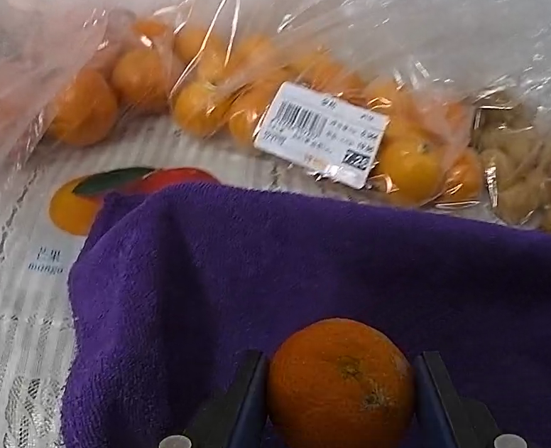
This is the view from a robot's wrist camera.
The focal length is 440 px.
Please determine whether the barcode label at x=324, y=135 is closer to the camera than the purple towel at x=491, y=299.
No.
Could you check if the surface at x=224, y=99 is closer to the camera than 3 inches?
No.
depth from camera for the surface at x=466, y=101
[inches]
Around 8.8 inches.
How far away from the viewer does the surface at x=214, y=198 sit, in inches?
Around 6.0 inches.
